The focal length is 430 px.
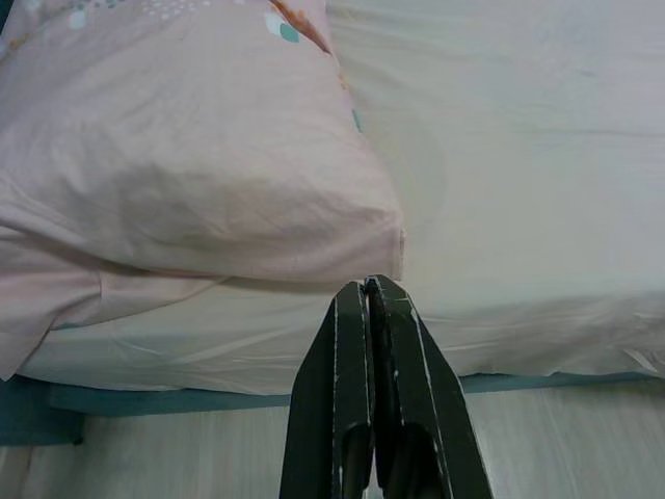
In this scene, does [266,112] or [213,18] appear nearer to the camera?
[266,112]

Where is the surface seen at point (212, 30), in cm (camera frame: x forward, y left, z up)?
(38.5, 10.7, 19.8)

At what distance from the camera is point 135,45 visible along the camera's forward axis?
0.367 metres

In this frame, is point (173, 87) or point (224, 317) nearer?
point (173, 87)

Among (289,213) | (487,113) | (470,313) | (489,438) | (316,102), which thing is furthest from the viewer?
(489,438)

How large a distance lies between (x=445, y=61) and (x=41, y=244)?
499mm

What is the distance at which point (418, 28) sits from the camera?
0.577m

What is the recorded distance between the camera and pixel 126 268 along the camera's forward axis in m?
0.389

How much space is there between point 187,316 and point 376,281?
1.125 ft

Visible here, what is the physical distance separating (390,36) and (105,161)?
42.5 cm

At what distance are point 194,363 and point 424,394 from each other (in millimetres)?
401

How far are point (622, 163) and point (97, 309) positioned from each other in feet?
1.896

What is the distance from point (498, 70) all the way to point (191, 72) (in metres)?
0.395

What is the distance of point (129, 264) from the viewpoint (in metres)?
0.357

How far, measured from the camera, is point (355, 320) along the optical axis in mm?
85

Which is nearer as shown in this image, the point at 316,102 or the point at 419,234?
the point at 316,102

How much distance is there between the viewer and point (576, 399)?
816 mm

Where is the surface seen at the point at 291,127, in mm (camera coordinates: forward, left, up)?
(334, 30, 94)

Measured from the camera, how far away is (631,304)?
1.337 feet

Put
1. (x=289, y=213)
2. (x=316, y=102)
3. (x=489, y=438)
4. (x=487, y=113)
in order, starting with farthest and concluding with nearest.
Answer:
(x=489, y=438) → (x=487, y=113) → (x=316, y=102) → (x=289, y=213)

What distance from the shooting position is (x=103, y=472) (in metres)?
0.738

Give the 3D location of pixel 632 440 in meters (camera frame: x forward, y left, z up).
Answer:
(0.794, -0.590, -0.379)

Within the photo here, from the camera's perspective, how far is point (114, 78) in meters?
0.342
